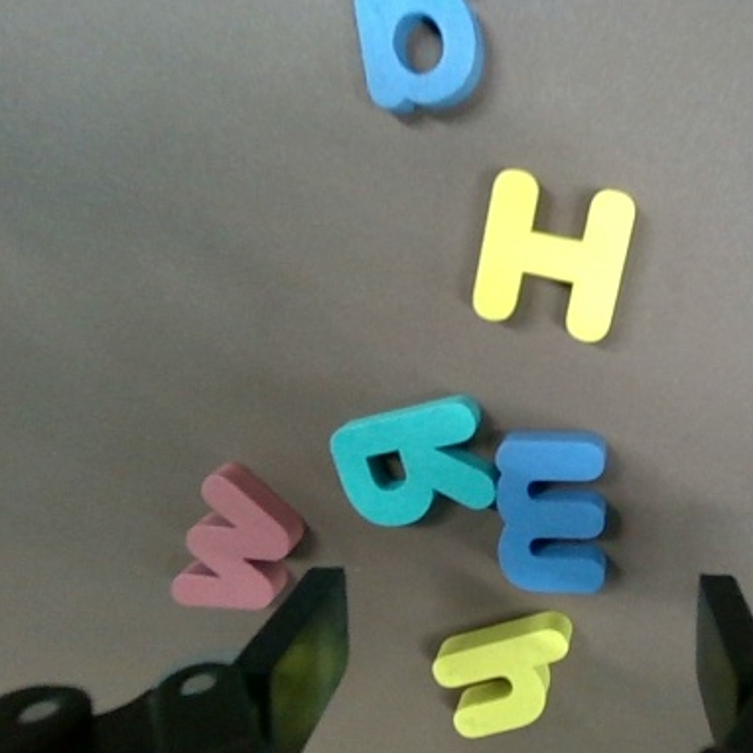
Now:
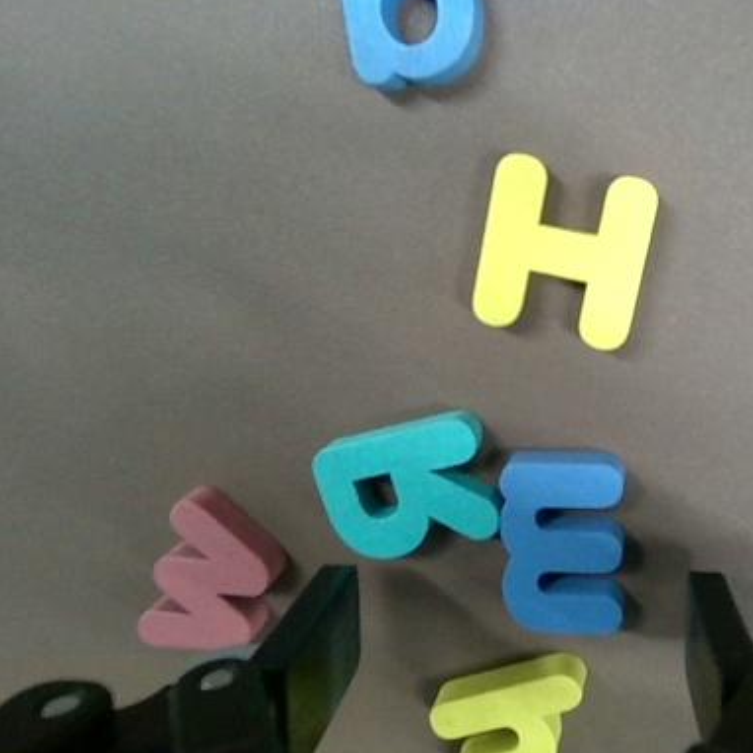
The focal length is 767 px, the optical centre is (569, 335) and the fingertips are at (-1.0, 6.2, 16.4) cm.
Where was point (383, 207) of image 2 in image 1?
[393, 215]
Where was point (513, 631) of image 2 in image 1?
[508, 590]
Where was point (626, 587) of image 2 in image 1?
[607, 551]
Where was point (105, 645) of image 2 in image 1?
[141, 605]
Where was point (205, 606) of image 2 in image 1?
[233, 569]
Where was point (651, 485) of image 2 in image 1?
[629, 461]
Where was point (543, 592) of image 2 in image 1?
[534, 556]
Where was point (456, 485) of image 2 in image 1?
[457, 461]
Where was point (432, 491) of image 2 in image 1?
[436, 466]
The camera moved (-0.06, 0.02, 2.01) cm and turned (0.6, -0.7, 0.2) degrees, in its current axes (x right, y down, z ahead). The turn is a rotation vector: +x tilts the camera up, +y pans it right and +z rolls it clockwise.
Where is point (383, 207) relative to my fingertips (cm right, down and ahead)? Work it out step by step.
In image 1: (393, 215)
Lens distortion: small
Corrected for the turn = (393, 215) rotated by (-0.6, 0.7, -0.2) degrees = (403, 224)
Shift in x = 403 - 383 = 20 px
Pixels from centre = 403 - 569 = -166 px
Depth = (focal length × move right - pixels from centre × move ahead) / shift = (767 × (-0.06) - (-166) × 2.01) / 20 = (-46.02 - (-333.66)) / 20 = 287.64 / 20 = 14.4 cm
Right of the camera = (x - centre x) × depth / focal length = (383 - 569) × 14.4 / 767 = -3.5 cm
Down from the camera = (y - centre y) × depth / focal length = (207 - 335) × 14.4 / 767 = -2.4 cm
Offset = (right, down, depth) - fingertips = (-3.5, -2.4, 14.4) - (-1.0, 6.2, 16.4) = (-2.5, -8.6, -2.0) cm
Is that point where the fingertips would close? no
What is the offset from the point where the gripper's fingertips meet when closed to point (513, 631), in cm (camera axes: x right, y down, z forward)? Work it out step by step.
In image 1: (508, 590)
Lens distortion: small
Corrected for the turn = (508, 590) rotated by (-0.6, 0.7, -0.2) degrees = (518, 599)
Shift in y = 599 - 631 = -32 px
Pixels from centre = 599 - 335 = 264 px
Depth = (focal length × move down - pixels from centre × move ahead) / shift = (767 × 0.02 - 264 × 2.01) / (-32) = (15.34 - 530.64) / (-32) = -515.3 / (-32) = 16.1 cm
Right of the camera = (x - centre x) × depth / focal length = (513 - 569) × 16.1 / 767 = -1.2 cm
Down from the camera = (y - centre y) × depth / focal length = (631 - 335) × 16.1 / 767 = 6.2 cm
Offset = (right, down, depth) - fingertips = (-1.2, 6.2, 16.1) - (-1.0, 6.2, 16.4) = (-0.2, 0.0, -0.3) cm
Is that point where the fingertips would close? yes
